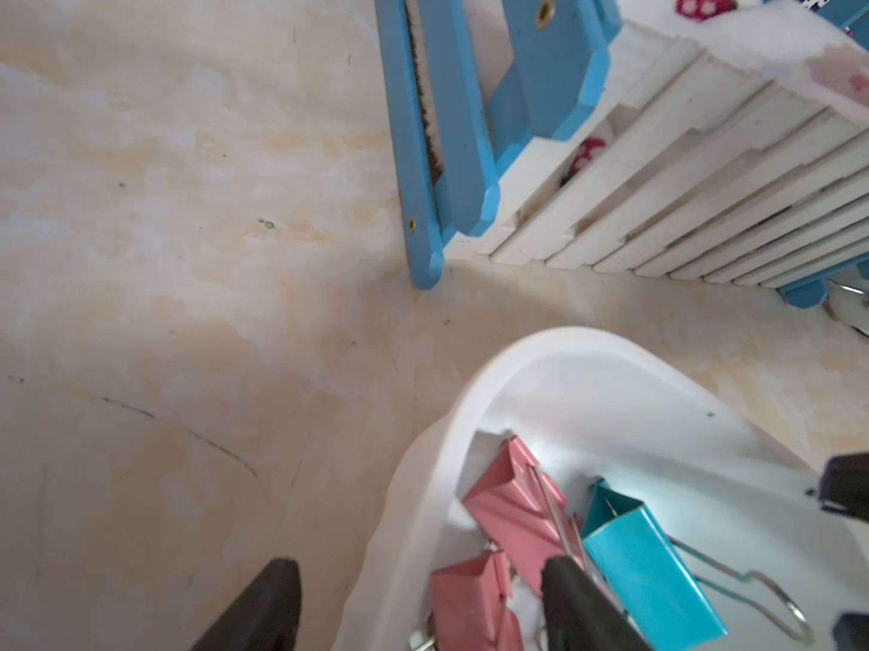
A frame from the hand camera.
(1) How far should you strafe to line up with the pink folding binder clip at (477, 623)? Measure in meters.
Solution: right: 0.019
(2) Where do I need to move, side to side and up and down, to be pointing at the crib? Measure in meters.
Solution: right: 0.159; up: 0.071
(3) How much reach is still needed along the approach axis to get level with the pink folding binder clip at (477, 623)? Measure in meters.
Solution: 0.011
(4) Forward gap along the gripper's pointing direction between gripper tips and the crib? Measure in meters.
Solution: 0.114
